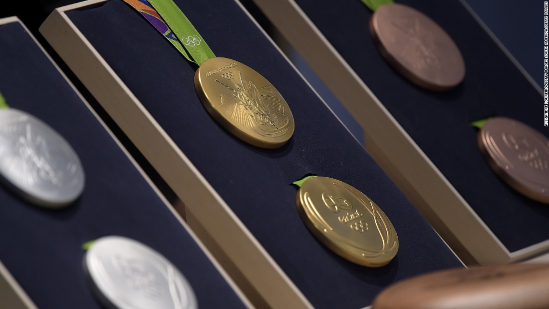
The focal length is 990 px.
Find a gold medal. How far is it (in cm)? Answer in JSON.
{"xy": [347, 221], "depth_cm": 71.3}
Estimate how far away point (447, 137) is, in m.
0.818
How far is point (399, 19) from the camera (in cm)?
88.2
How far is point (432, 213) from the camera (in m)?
0.804
